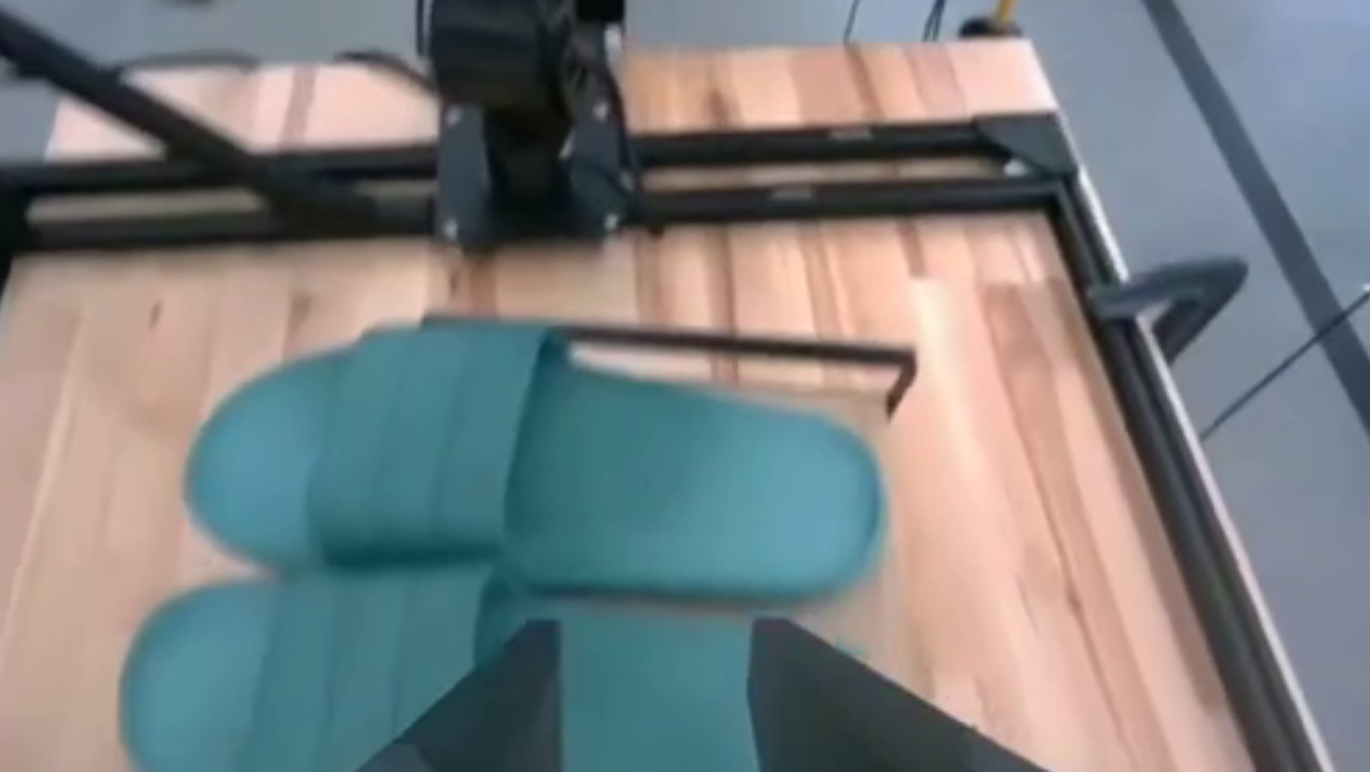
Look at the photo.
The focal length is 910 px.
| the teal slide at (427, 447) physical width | 10 centimetres. |
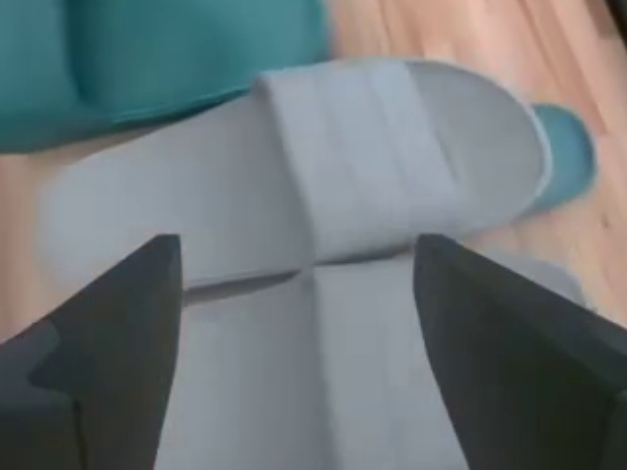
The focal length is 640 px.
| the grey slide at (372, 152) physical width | 9 centimetres. |
